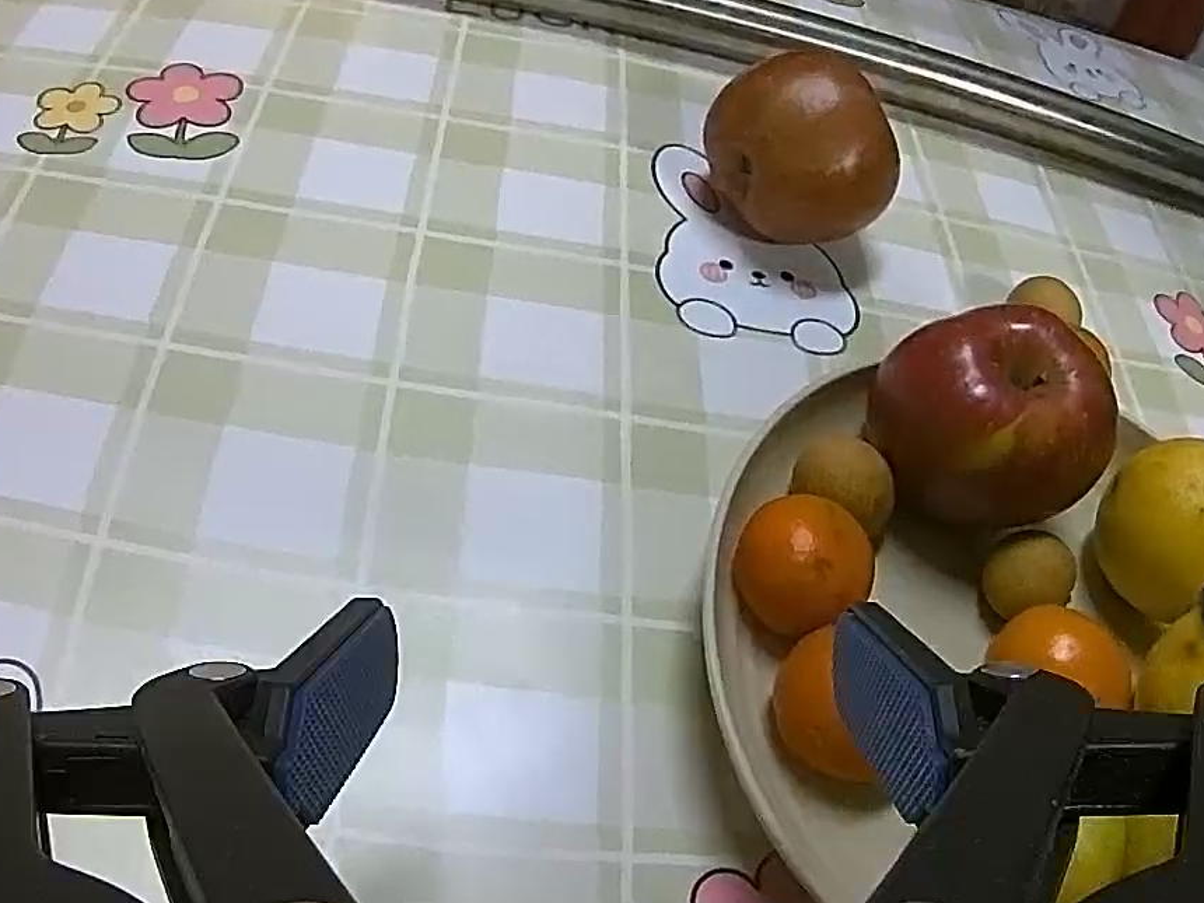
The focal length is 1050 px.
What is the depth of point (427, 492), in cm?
26.8
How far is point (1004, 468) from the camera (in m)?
0.25
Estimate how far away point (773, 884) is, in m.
0.22
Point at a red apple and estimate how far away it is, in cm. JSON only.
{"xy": [991, 410], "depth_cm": 25.4}
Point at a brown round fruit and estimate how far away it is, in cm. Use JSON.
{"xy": [802, 144], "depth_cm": 32.9}
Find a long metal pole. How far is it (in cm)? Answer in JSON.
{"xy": [772, 23], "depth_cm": 42.3}
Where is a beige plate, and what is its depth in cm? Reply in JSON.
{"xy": [725, 618], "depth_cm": 24.4}
